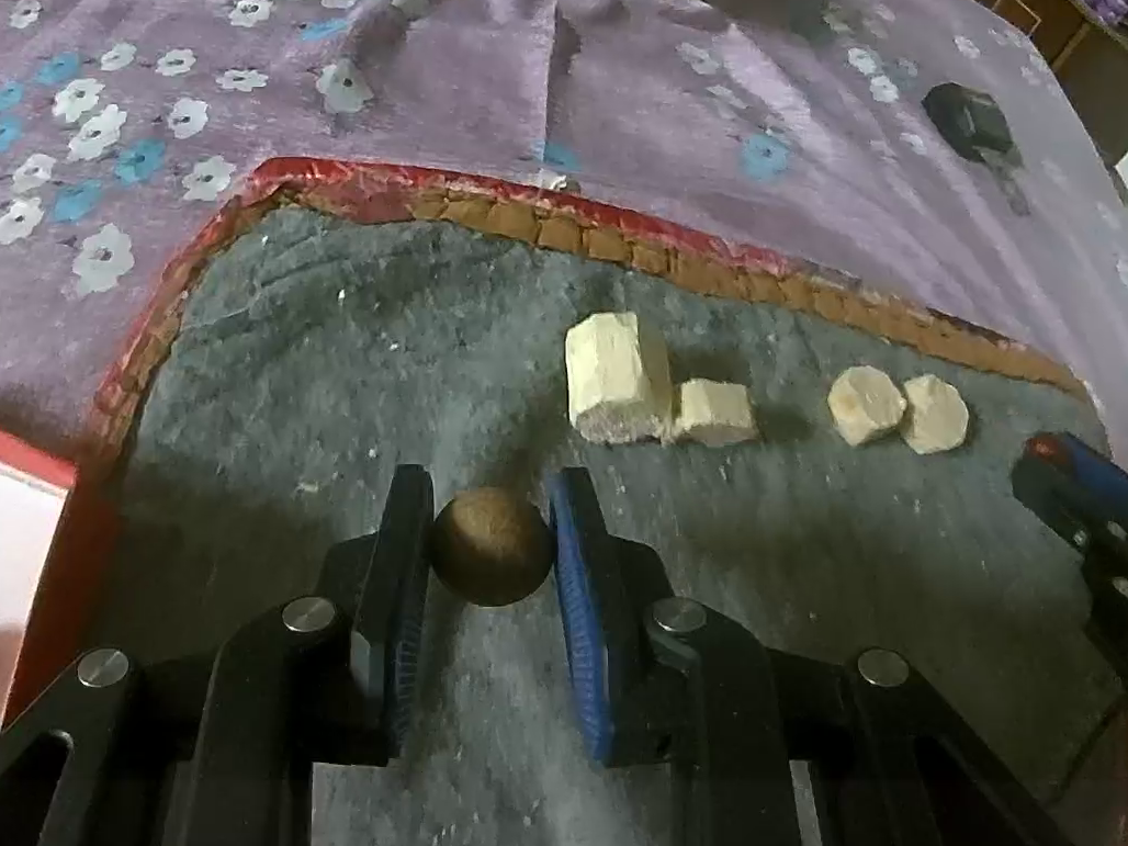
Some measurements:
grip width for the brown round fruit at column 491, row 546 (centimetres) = 2
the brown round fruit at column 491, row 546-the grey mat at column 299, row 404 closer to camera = brown round fruit
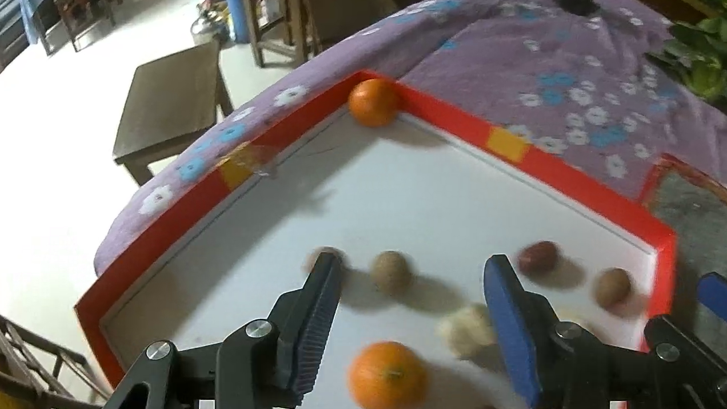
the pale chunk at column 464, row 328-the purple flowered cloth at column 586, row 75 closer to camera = pale chunk
